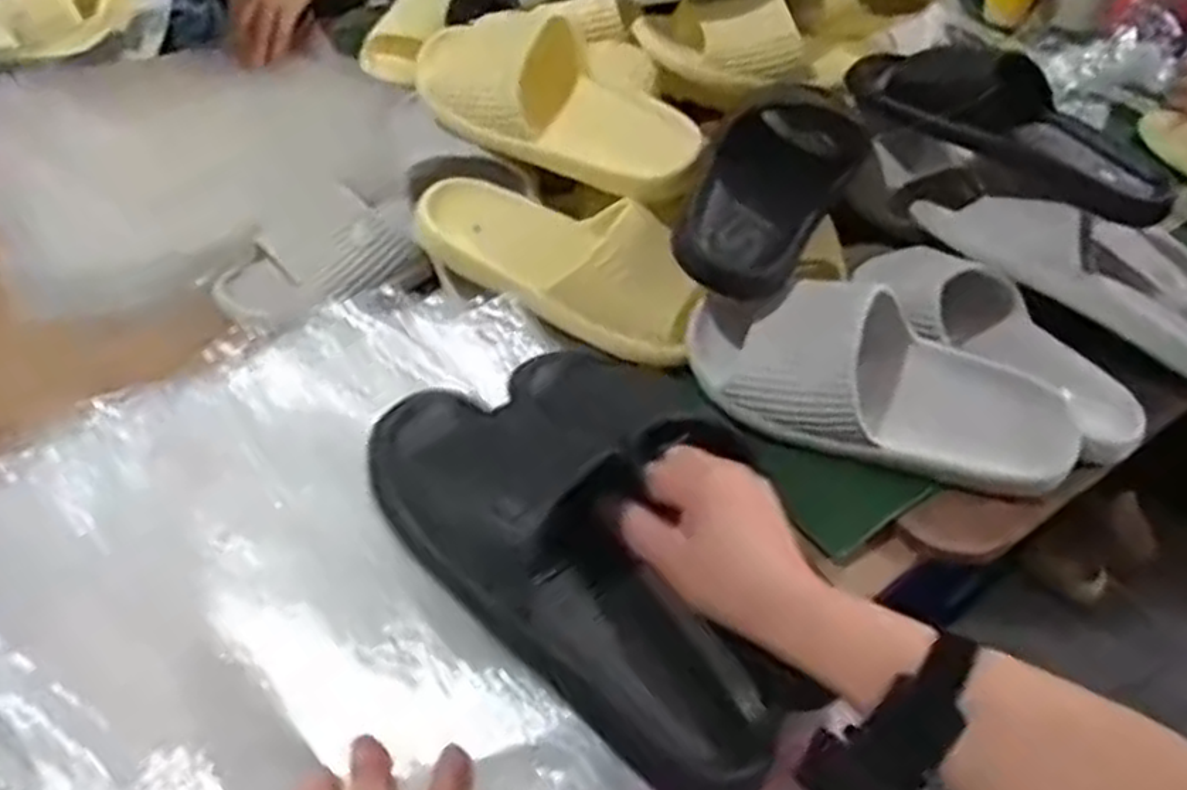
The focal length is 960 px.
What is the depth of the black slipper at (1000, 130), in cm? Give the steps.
Opposite edges: (860, 59), (1173, 205)
True size parallel to the image plane ≈ 27.8 cm
Size in the image = √((1173 - 860)² + (205 - 59)²) = 345 px
Distance = focal length · true size / size in the image = 960 · 27.8 / 345 = 77.4 cm
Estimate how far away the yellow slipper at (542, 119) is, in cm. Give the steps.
Opposite edges: (425, 43), (701, 153)
True size parallel to the image plane ≈ 23.1 cm
Size in the image = √((701 - 425)² + (153 - 43)²) = 297 px
Distance = focal length · true size / size in the image = 960 · 23.1 / 297 = 74.7 cm
